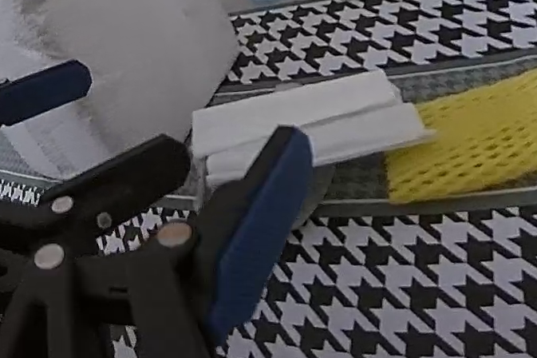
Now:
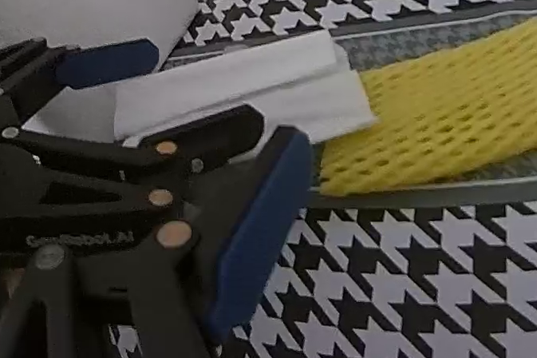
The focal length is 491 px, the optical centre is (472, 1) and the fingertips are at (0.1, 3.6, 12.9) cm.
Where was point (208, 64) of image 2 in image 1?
[271, 98]
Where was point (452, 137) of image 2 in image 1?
[498, 153]
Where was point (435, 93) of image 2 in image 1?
[480, 120]
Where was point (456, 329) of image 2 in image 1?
[512, 301]
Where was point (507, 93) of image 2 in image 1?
out of view
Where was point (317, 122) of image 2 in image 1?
[384, 143]
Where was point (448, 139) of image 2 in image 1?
[495, 155]
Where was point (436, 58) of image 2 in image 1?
[476, 93]
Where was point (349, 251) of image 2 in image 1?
[414, 248]
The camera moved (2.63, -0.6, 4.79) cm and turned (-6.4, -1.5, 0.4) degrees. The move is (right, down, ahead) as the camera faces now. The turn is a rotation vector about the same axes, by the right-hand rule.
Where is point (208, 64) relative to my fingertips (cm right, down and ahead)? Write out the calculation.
In image 1: (271, 98)
Lens distortion: too large to triangulate
Depth by eye ≈ 20.7 cm
Right of the camera ≈ -12.5 cm
Down from the camera ≈ 3.0 cm
From the fingertips = (right, down, depth) - fingertips = (-12.5, 3.0, 20.7) - (0.1, 3.6, 12.9) = (-12.6, -0.6, 7.8) cm
Between the fingers? no
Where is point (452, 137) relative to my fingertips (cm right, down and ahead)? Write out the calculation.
In image 1: (498, 153)
Lens distortion: small
With the camera's turn undone = (498, 153) rotated by (6.4, 1.5, -0.4) degrees = (511, 95)
Shift in x = 511 - 452 = 59 px
Pixels from centre = 511 - 472 = 39 px
Depth = (focal length * move right - pixels from centre * move ahead) / shift = (491 * 2.63 - 39 * 4.79) / 59 = (1291.33 - 186.81) / 59 = 1104.52 / 59 = 18.7 cm
Right of the camera ≈ -0.8 cm
Down from the camera ≈ 5.3 cm
From the fingertips = (right, down, depth) - fingertips = (-0.8, 5.3, 18.7) - (0.1, 3.6, 12.9) = (-0.9, 1.7, 5.8) cm
Between the fingers? no
